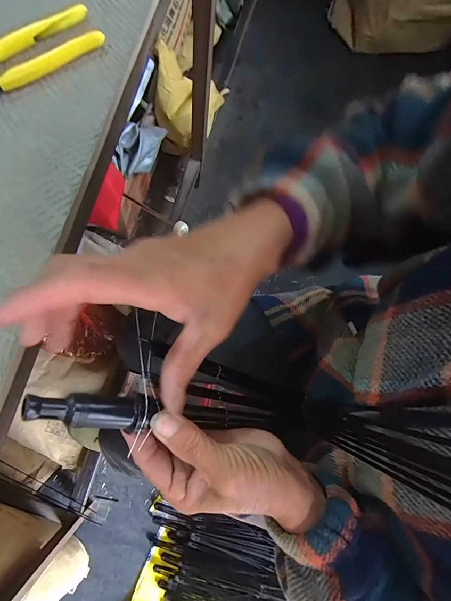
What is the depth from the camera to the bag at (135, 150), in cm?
90.9
